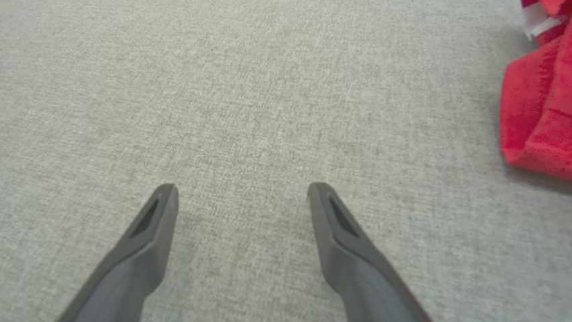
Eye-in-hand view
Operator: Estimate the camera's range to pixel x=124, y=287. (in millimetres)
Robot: Somewhere near 65 mm.
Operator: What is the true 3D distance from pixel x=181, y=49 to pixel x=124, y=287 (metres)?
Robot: Looks like 0.136 m.
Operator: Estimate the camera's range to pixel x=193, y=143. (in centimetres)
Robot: That's 12.4 cm.
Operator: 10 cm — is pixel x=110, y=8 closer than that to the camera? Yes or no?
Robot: No.
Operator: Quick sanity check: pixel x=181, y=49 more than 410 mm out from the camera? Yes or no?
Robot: No.
